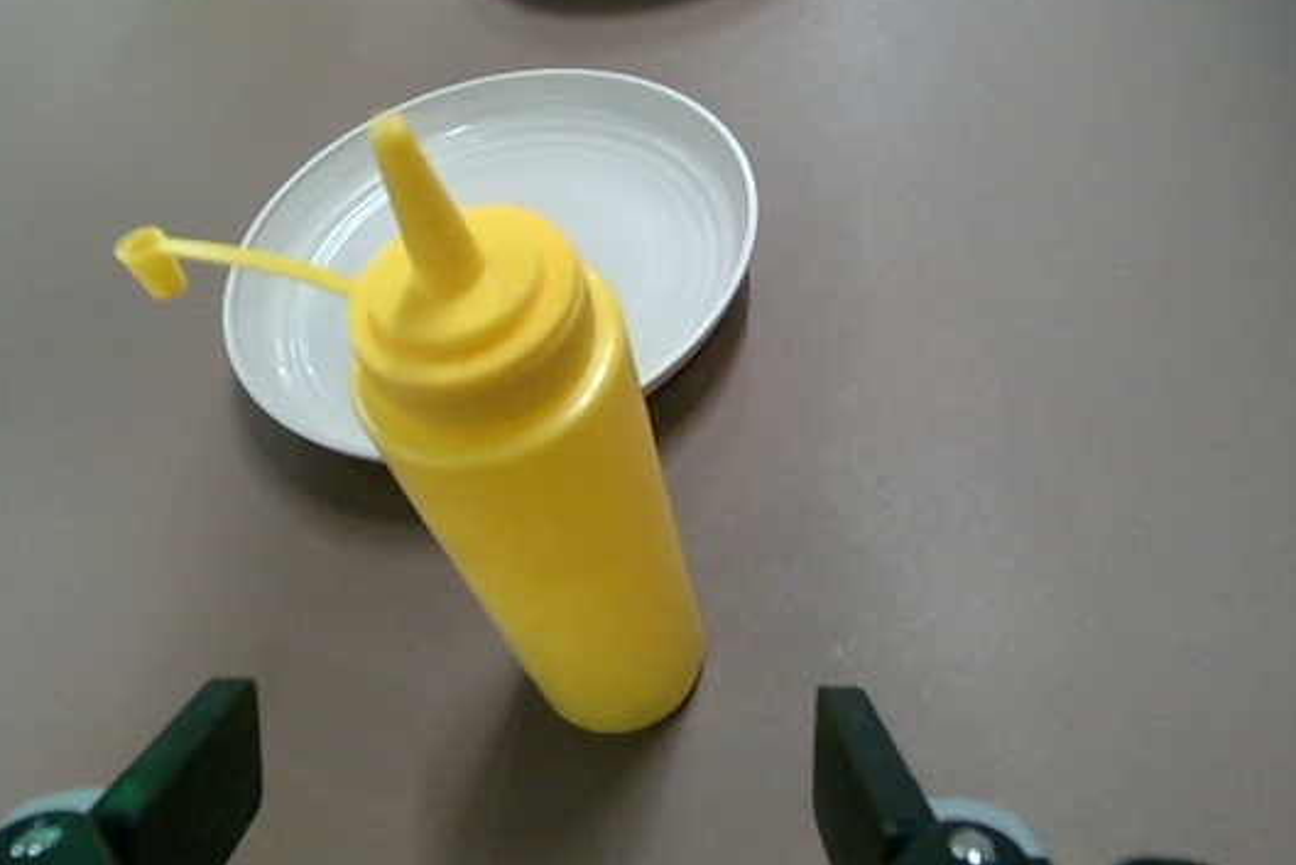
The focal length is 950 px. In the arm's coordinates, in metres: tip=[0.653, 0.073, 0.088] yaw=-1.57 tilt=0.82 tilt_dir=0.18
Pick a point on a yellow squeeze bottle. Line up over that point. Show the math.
Yellow squeeze bottle: at (527, 483)
Going straight down, the gripper lands at: (633, 829)
Offset right in the image: about 0.006 m (measured parallel to the ground, though from here the point appears left of the landing spot)
Offset up in the image: about 0.022 m
Image right, in the arm's axes = (cos(yaw), sin(yaw)) = (cos(-1.57), sin(-1.57)) = (0.001, -1.000)
Image up, in the arm's axes = (-sin(yaw), cos(yaw)) = (1.000, 0.001)
Move = offset right * image right + offset up * image up = 0.006 * (0.001, -1.000) + 0.022 * (1.000, 0.001) = (0.022, -0.006) m
Target = tip + move = (0.653, 0.073) + (0.022, -0.006) = (0.675, 0.067) m
Length of the move = sqrt(0.022^2 + (-0.006)^2) = 0.023 m
Lined up to begin with (within 0.02 m)? 0.023 >= 0.02, so no
